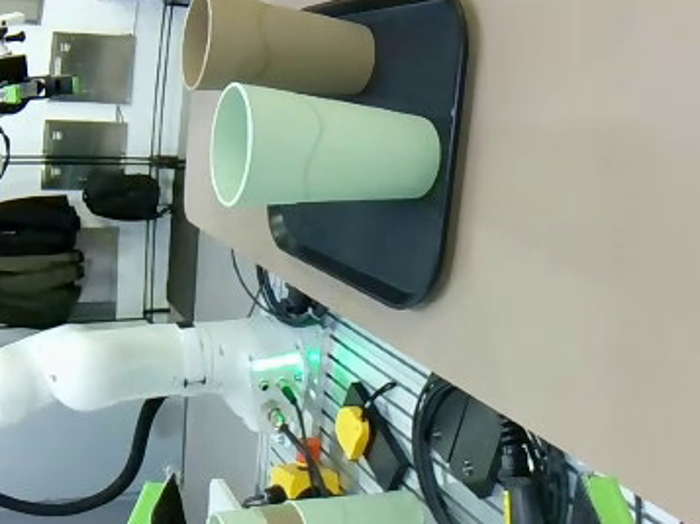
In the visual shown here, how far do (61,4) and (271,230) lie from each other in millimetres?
3816

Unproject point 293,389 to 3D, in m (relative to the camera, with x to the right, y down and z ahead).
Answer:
(-0.086, 0.191, 1.052)

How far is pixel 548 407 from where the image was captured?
0.437m

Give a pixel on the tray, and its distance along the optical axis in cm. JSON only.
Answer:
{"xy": [399, 252], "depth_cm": 59.0}

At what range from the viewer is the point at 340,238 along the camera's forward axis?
68.5cm

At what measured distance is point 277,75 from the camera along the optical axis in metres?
0.590

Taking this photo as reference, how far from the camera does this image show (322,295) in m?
0.720

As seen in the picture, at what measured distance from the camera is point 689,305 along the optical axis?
34.5cm

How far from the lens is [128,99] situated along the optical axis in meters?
4.228

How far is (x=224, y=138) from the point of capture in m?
0.526

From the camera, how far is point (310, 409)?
1.033 m

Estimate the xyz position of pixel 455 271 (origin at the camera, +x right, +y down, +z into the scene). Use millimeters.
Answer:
(79, 7, 524)

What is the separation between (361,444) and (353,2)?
21.36 inches

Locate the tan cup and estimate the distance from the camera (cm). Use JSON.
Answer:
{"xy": [291, 46], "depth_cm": 58.2}

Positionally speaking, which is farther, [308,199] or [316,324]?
[316,324]

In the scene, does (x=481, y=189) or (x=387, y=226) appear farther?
(x=387, y=226)

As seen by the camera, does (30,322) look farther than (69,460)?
No

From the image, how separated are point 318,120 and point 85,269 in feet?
14.246

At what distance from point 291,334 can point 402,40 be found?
1.903 feet
